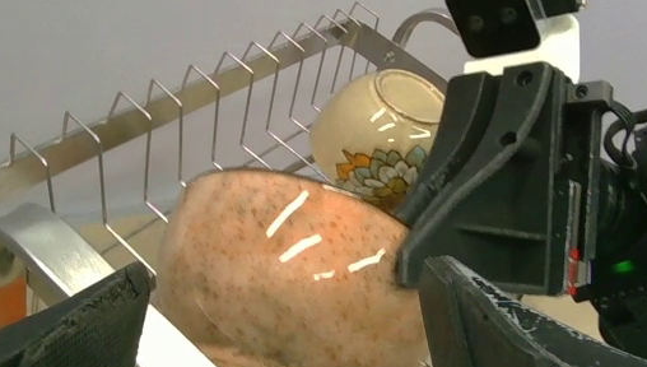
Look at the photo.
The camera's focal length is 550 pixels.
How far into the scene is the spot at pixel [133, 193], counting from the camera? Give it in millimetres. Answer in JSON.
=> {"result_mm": 728}
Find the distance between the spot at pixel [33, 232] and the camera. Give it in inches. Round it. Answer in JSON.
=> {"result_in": 8}
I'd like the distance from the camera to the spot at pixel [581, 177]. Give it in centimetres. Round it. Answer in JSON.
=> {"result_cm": 24}
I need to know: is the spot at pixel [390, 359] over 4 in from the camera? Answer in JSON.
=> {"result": true}
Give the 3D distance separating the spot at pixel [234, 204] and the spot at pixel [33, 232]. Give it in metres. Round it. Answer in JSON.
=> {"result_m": 0.08}
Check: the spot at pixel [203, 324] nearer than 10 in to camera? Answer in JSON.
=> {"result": true}
